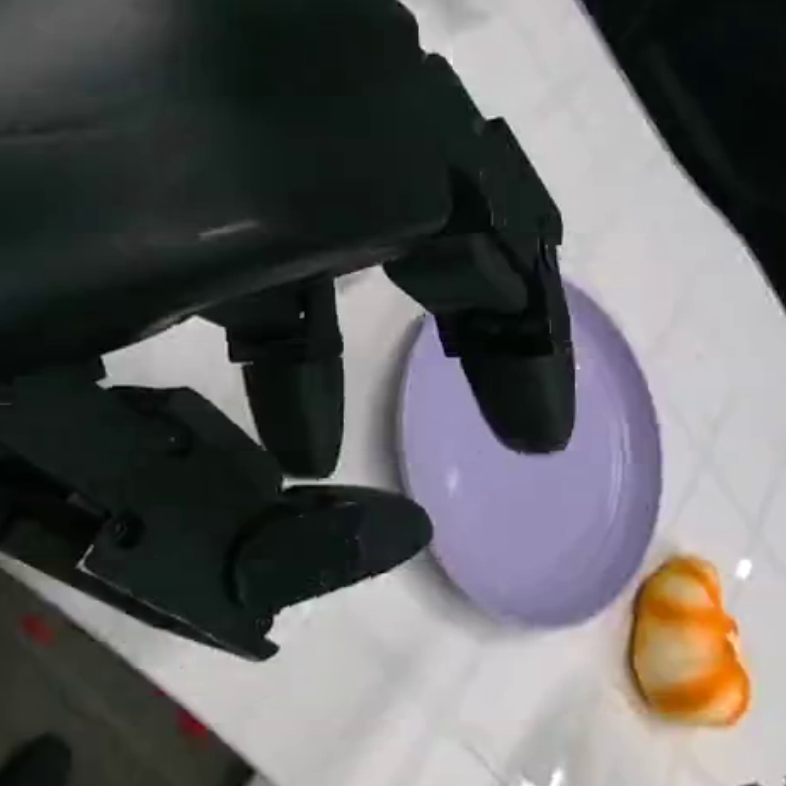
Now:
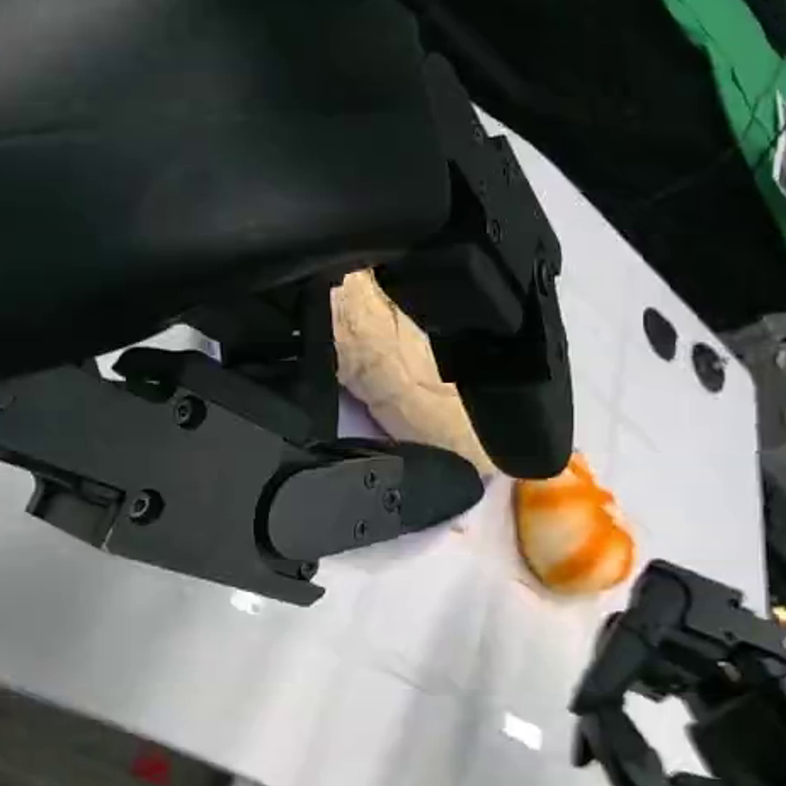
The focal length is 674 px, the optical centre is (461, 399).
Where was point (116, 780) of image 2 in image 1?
[158, 727]
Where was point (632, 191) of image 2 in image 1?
out of view
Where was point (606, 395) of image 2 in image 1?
[752, 514]
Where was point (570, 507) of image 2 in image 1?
[697, 633]
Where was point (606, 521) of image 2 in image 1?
[731, 659]
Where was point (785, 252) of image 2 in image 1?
out of view
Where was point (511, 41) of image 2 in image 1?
[734, 120]
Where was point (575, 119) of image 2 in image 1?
[780, 212]
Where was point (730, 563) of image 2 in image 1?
out of view
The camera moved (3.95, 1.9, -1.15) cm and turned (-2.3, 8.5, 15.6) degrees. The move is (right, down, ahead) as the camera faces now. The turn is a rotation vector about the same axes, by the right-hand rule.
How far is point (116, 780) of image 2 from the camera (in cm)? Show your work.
In image 1: (158, 727)
Lens distortion: too large to triangulate
Depth ≈ 76.9 cm
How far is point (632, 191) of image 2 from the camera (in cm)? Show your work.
In image 1: out of view, so can't triangulate
Depth ≈ 88.8 cm
